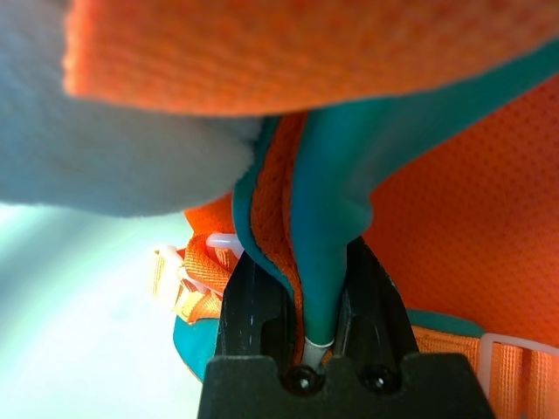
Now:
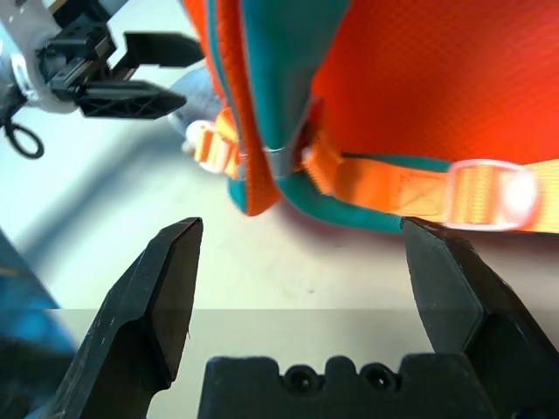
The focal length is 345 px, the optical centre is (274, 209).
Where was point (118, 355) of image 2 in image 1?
on the gripper
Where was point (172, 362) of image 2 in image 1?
on the gripper
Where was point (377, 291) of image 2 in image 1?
out of view
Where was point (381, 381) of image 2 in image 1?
on the gripper
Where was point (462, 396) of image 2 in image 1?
on the gripper
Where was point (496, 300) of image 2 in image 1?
on the gripper
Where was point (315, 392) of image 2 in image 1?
on the gripper
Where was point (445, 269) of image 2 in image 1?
on the gripper
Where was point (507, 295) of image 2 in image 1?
on the gripper
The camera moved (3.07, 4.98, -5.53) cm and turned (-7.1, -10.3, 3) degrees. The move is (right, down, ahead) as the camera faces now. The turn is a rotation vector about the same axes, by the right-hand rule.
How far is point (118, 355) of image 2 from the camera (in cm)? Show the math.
Match in image 1: it moves with the camera, so can't triangulate
Depth ~ 7.1 cm
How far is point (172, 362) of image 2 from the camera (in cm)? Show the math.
Match in image 1: it moves with the camera, so can't triangulate
Depth ~ 9.0 cm
